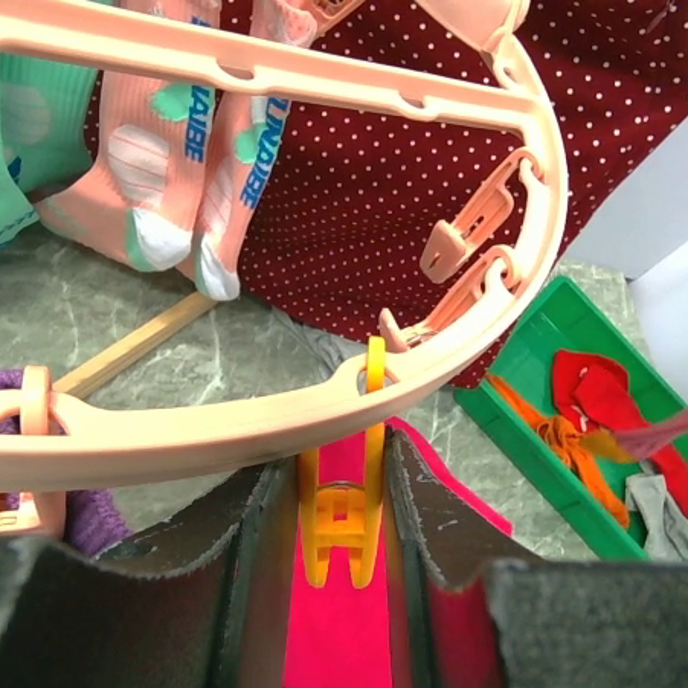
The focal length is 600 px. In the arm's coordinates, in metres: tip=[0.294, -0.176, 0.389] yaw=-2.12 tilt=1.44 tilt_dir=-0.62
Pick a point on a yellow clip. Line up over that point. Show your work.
Yellow clip: at (342, 527)
Where the gripper would land: (344, 440)
Gap right in the picture ≈ 0.001 m
Gap up in the picture ≈ -0.021 m
Picture right, in the arm's axes = (cos(yaw), sin(yaw)) = (cos(-2.12), sin(-2.12)) = (-0.522, -0.853)
Picture up, in the arm's axes = (-sin(yaw), cos(yaw)) = (0.853, -0.522)
Move = gap right × picture right + gap up × picture up = 0.001 × (-0.522, -0.853) + (-0.021) × (0.853, -0.522) = (-0.018, 0.010) m
Target = tip + move = (0.294, -0.176) + (-0.018, 0.010) = (0.276, -0.166) m
Length of the move = √((-0.018)² + 0.010²) = 0.021 m
Lined up already (within 0.02 m)? 0.021 ≥ 0.02, so no
